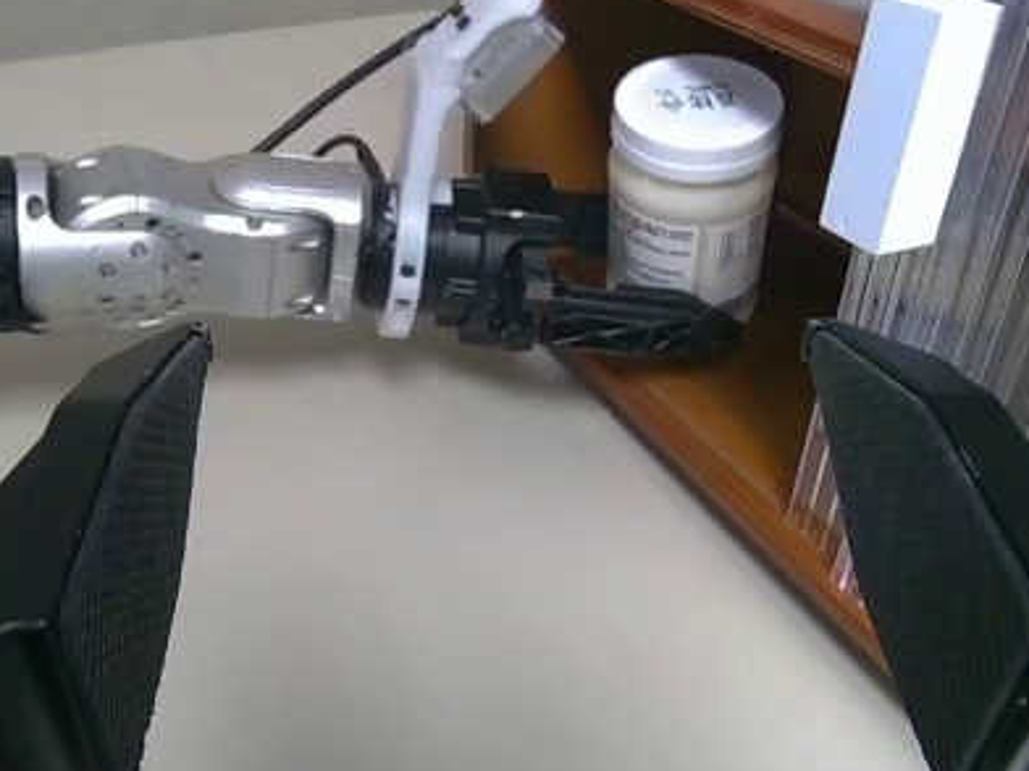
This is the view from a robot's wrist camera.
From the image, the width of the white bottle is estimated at 0.053 metres.
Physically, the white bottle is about 0.082 metres in length.
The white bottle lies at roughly 0.341 metres from the camera.
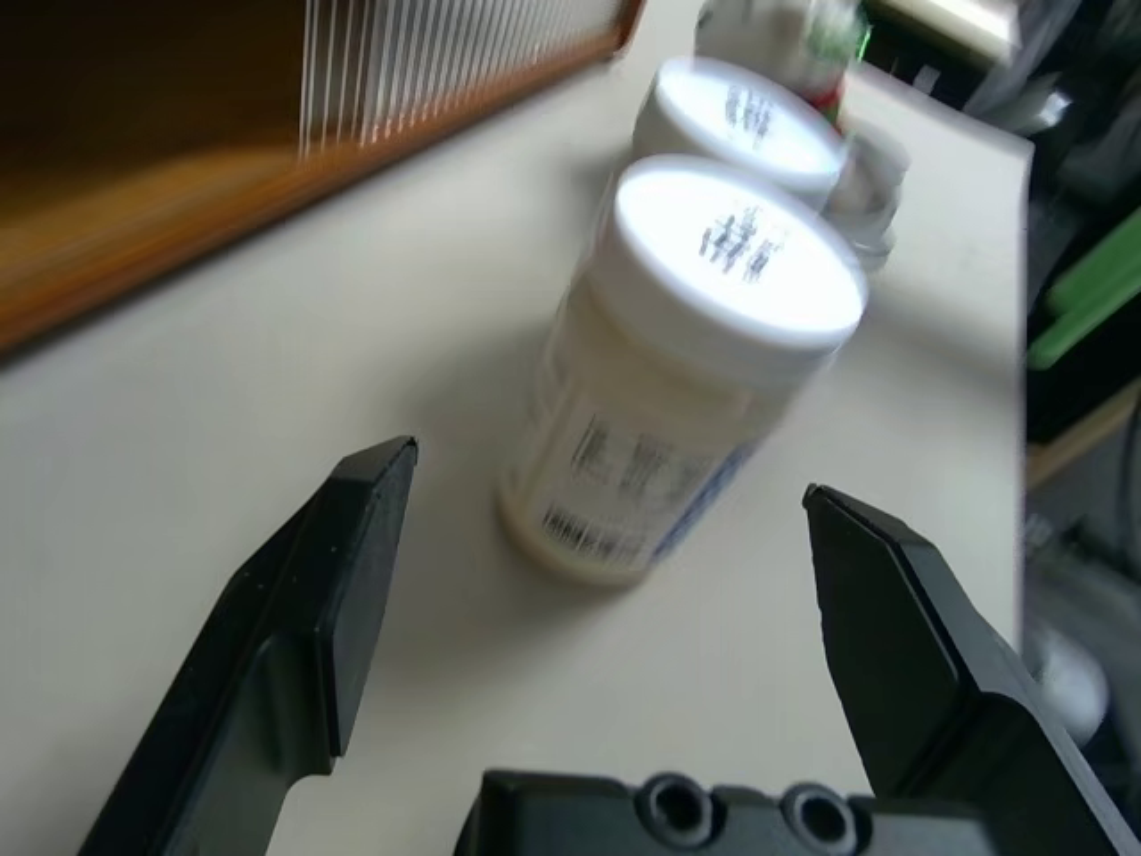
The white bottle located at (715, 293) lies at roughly 0.130 metres from the camera.
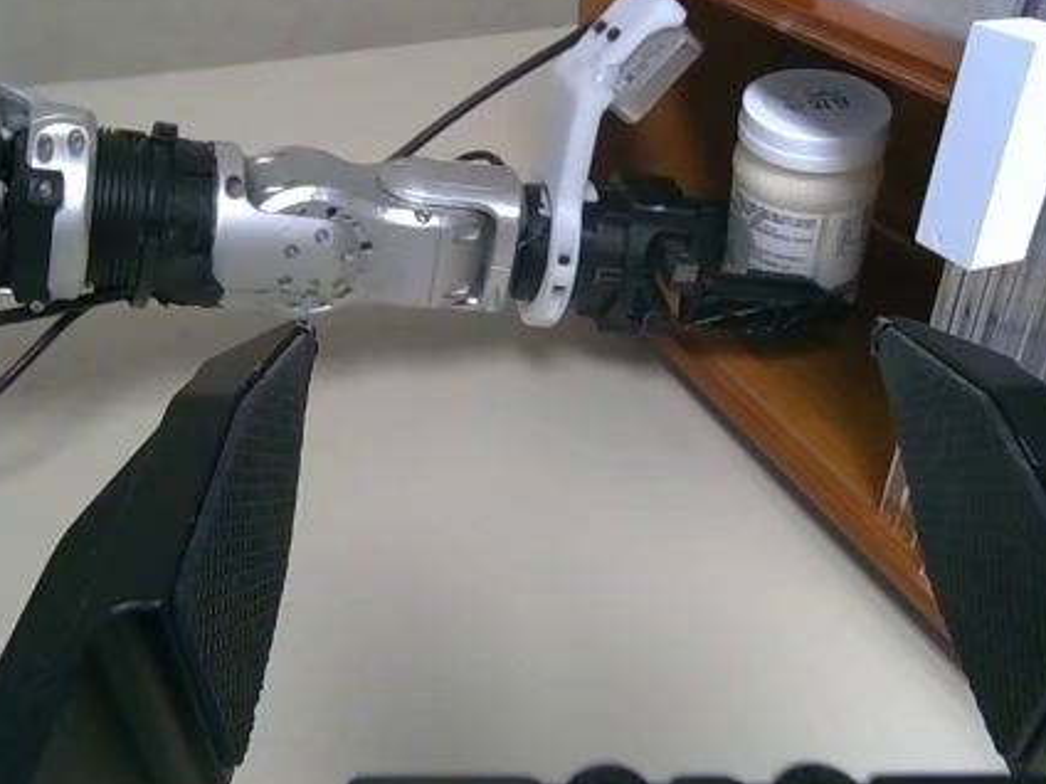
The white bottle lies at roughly 0.341 metres from the camera.
